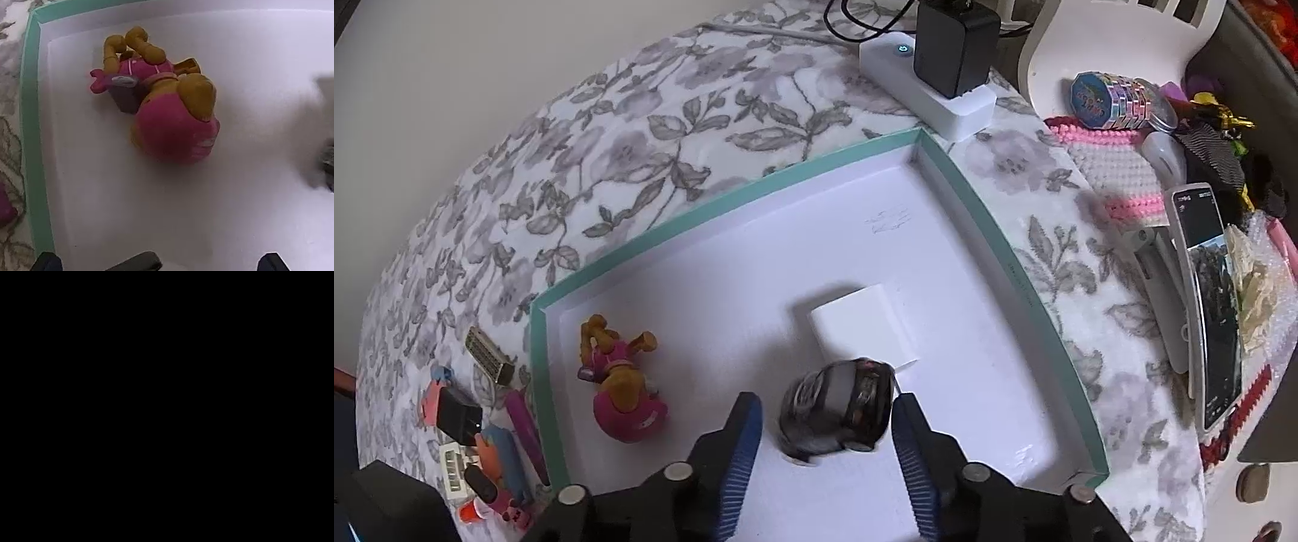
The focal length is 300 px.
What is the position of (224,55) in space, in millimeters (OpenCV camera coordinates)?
(37, -52, 185)

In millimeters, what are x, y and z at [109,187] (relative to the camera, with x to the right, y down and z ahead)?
(-30, 26, 151)

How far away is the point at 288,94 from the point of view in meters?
0.177

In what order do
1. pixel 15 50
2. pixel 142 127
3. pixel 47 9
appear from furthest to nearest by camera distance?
pixel 15 50 > pixel 47 9 > pixel 142 127

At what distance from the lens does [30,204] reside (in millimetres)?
120

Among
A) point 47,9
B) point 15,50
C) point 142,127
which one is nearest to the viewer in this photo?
point 142,127

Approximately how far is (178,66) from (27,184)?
0.100 m

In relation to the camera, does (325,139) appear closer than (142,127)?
No

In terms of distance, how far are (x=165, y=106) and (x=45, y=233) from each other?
3.07 inches

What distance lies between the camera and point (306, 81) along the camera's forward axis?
18.2 cm

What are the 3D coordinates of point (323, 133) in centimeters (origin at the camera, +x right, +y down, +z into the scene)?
(9.6, -0.4, 16.8)

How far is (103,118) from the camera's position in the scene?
16.6cm

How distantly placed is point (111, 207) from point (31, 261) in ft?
0.178

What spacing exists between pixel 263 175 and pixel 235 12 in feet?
0.394

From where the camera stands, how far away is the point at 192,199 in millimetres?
150

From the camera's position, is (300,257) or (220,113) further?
(220,113)

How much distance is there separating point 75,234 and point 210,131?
0.084 meters

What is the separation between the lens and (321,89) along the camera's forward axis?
18.0 cm

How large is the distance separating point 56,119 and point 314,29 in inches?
7.69

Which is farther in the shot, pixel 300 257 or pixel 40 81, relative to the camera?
pixel 40 81

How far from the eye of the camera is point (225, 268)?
0.137 meters

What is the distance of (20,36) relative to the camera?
19.4cm

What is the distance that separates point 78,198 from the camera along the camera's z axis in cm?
14.8
